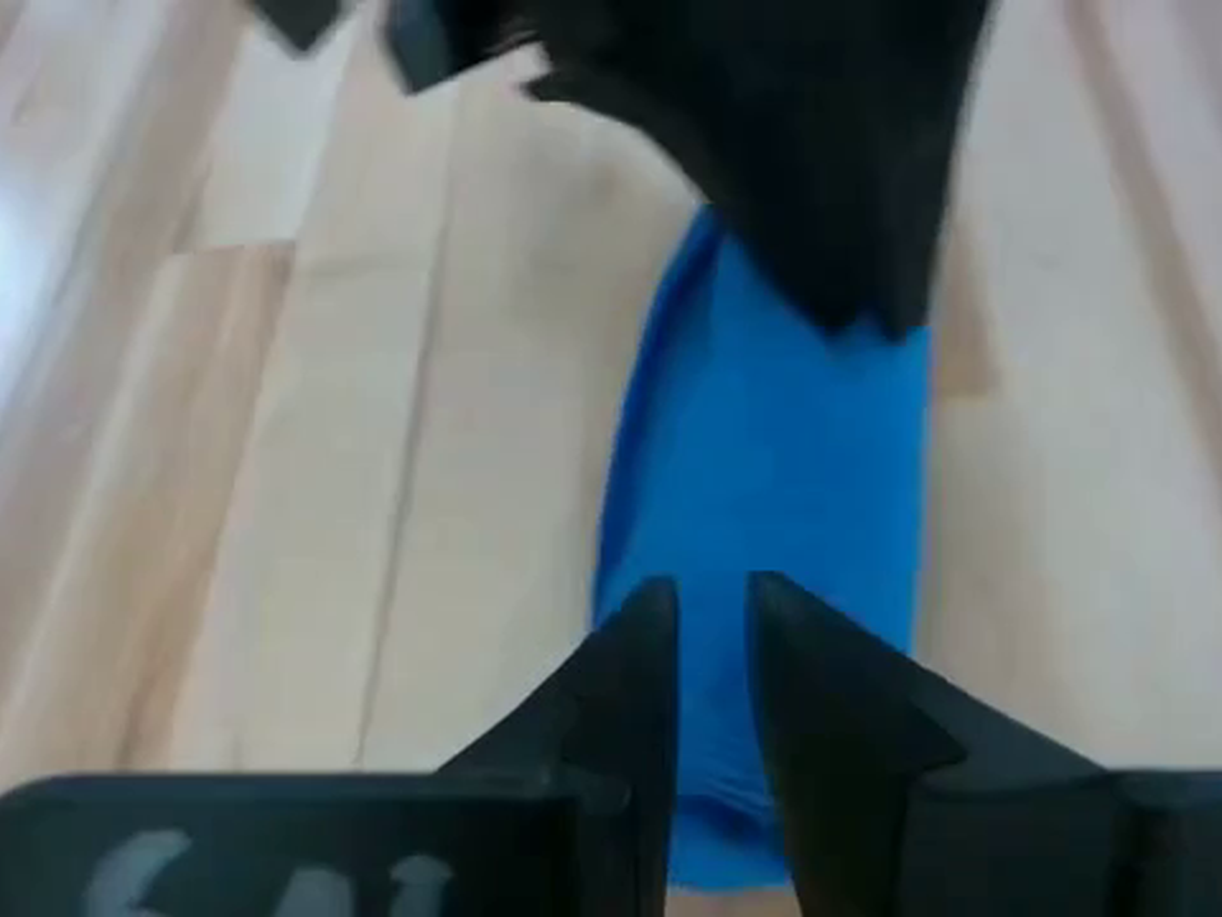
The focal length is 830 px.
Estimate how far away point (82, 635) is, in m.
0.187
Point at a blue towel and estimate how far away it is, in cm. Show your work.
Position in the image: (765, 467)
Edge pixels: (601, 539), (915, 575)
Size in pixels = sqrt((915 - 601)^2 + (575 - 539)^2) = 316 px
True size: about 6.0 cm
Distance from the camera = focal length * true size / size in pixels = 830 * 6.0 / 316 = 15.8 cm
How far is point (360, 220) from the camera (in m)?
0.233
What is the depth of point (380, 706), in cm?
16.7
